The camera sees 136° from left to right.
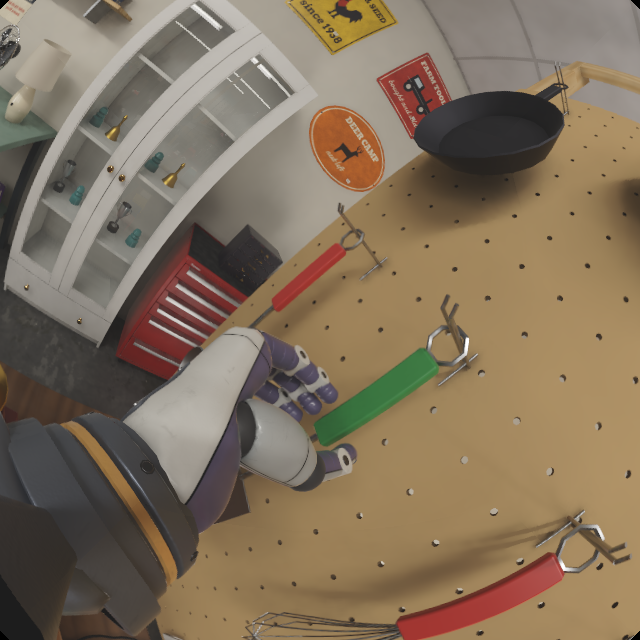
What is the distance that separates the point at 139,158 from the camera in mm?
812

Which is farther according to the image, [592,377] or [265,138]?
[265,138]

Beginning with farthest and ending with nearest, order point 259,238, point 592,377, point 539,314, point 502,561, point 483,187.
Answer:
point 259,238 → point 483,187 → point 539,314 → point 592,377 → point 502,561

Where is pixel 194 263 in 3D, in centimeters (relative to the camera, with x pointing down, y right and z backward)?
(-26.7, -59.2, -115.6)

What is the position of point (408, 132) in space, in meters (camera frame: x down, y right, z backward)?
(-1.270, 0.599, -1.445)

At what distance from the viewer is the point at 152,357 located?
1.414 meters

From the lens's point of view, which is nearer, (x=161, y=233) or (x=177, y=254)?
(x=161, y=233)

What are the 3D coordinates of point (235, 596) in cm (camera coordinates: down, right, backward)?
(33.5, -10.2, -19.0)

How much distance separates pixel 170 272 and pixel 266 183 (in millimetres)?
768

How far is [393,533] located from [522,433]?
127mm

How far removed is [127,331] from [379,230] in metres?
1.569

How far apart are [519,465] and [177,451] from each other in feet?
0.687

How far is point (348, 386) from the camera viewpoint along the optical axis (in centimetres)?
26.0

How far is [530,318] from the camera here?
179 millimetres

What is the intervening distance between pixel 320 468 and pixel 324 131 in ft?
5.565

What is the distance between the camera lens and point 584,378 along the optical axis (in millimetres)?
129

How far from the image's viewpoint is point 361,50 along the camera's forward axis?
0.999 meters

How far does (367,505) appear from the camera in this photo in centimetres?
18.8

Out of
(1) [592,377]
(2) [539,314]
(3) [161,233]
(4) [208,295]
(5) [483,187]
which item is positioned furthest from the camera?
(4) [208,295]

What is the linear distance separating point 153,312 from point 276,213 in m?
0.949

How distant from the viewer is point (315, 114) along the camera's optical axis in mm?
1238

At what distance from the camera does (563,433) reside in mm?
125

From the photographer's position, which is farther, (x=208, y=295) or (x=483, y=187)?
(x=208, y=295)
